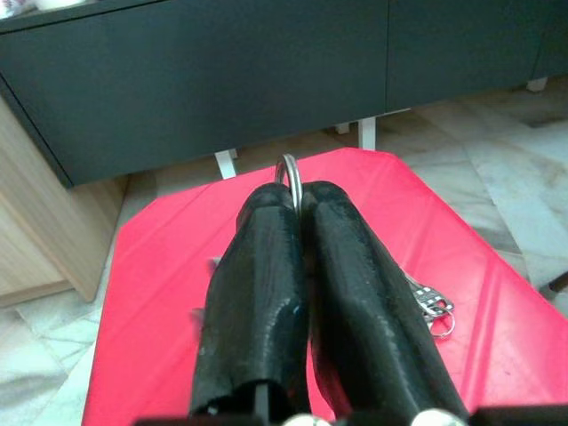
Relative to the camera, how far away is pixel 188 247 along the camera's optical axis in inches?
10.99

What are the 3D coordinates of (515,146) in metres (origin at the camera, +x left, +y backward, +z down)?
(-0.675, -1.038, -0.195)

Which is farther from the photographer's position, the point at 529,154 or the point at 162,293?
the point at 529,154

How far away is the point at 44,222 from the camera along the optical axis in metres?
0.74

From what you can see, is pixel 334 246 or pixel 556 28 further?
pixel 556 28

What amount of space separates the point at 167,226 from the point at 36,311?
30.51 inches

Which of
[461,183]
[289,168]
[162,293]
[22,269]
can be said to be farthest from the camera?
[461,183]

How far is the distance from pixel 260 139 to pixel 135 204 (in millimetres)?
514

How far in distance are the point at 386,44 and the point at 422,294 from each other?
0.71 meters

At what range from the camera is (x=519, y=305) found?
0.651 feet

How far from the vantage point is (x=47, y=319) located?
830 mm

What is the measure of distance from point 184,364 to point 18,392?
729mm

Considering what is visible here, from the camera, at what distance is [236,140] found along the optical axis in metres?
0.85

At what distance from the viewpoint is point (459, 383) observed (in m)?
0.17

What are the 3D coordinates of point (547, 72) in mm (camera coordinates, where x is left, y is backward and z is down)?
(-654, -880, -349)

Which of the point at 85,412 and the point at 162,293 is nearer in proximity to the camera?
the point at 85,412

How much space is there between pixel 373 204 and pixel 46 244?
71.9 centimetres

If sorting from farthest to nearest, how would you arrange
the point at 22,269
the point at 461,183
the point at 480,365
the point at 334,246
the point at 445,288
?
the point at 461,183 > the point at 22,269 > the point at 445,288 > the point at 480,365 > the point at 334,246

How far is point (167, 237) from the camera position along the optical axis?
29.1 centimetres

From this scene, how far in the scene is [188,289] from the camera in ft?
0.82

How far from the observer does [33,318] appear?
0.84 m

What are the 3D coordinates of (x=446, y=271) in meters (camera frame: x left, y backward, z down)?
(-0.102, -0.224, 0.037)

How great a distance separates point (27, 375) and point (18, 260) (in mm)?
237
